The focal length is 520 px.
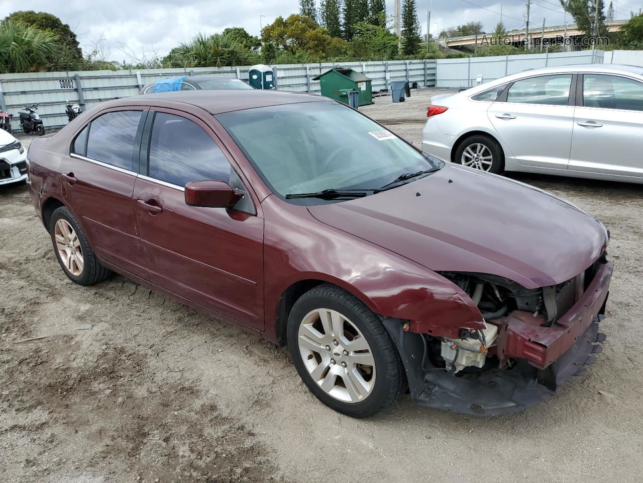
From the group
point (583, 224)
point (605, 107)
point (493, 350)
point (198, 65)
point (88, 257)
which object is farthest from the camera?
point (198, 65)

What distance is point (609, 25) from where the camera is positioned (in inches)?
3098

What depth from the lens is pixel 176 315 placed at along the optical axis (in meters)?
3.98

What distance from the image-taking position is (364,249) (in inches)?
97.7

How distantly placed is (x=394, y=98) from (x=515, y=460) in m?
20.9

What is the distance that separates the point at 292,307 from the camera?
9.39 ft

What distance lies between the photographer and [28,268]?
5.01m

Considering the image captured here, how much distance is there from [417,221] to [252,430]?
1.37 m

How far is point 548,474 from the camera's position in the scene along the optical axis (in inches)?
91.7

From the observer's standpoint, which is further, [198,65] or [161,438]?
[198,65]

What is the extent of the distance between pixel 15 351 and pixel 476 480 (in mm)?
3065

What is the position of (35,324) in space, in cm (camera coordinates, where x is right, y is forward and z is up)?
(-214, 394, -62)

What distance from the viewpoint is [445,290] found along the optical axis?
2.29 m

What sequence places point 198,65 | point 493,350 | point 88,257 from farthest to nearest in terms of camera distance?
1. point 198,65
2. point 88,257
3. point 493,350

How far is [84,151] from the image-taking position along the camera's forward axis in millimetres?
4047

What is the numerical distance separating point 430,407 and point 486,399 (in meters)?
0.27

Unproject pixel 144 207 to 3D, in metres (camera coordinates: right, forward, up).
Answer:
(-1.15, 3.40, 0.22)

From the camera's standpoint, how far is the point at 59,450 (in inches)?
104

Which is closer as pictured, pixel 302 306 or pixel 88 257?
pixel 302 306

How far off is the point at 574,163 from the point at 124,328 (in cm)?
540

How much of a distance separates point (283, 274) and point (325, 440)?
2.80 feet

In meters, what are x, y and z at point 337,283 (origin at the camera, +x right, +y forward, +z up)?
(0.08, 2.51, -0.20)

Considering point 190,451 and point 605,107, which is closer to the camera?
point 190,451
